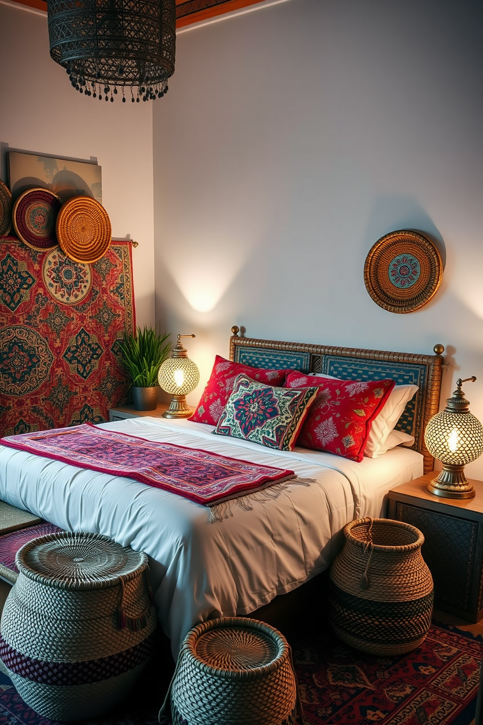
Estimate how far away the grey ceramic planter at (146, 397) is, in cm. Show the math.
Edges: (132, 398), (157, 398)
Physical span ~ 18.4 cm
Span in pixels = 157 - 132 = 25 px
Focal length ~ 630 px
Distance = focal length * physical span / span in pixels = 630 * 18.4 / 25 = 463.7 cm
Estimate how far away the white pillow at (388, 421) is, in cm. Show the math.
Edges: (417, 386), (365, 455)
Physical span ~ 46.6 cm
Span in pixels = sqrt((417 - 365)**2 + (455 - 386)**2) = 86 px
Distance = focal length * physical span / span in pixels = 630 * 46.6 / 86 = 341.4 cm
